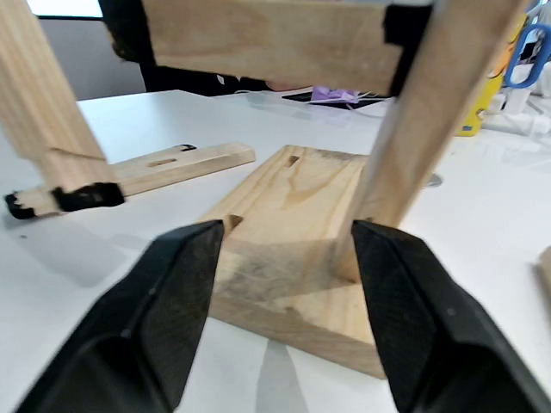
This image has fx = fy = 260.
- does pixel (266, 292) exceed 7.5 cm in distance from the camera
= yes
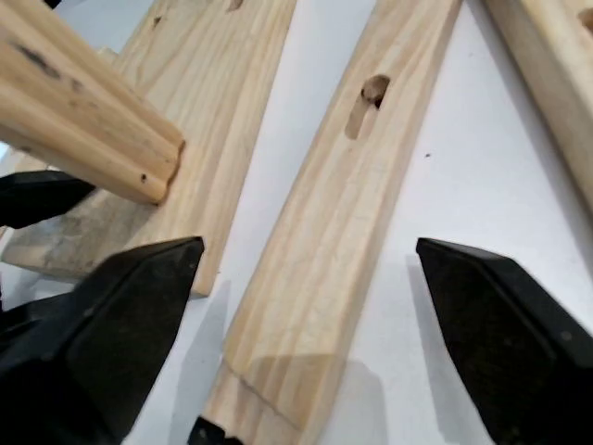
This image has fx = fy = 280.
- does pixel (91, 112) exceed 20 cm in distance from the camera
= no
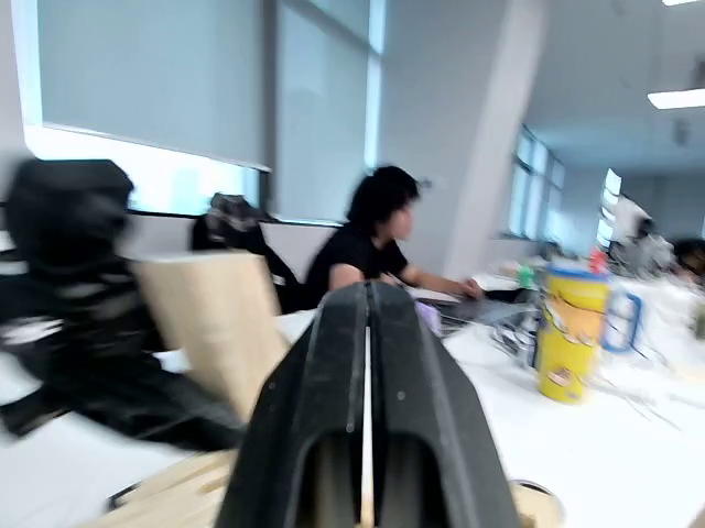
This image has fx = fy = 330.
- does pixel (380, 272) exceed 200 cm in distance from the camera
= no
